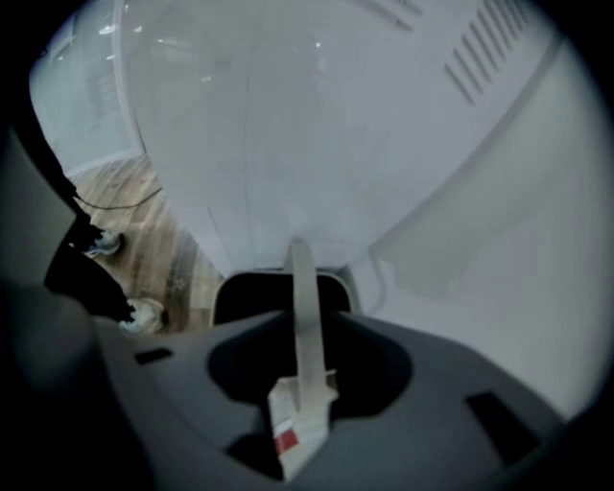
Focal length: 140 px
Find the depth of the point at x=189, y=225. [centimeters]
Approx. 12.7 cm.
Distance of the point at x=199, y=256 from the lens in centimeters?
Approx. 42.6 cm.
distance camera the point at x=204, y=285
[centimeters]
Approx. 39.5 cm.
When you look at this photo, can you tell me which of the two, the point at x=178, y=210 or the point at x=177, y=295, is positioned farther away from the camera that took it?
The point at x=177, y=295.
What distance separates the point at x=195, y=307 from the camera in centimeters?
Approx. 35.5 cm.
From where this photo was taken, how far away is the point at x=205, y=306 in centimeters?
Approx. 36.8 cm.
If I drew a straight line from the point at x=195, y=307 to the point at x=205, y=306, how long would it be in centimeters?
Approx. 3.5 cm.
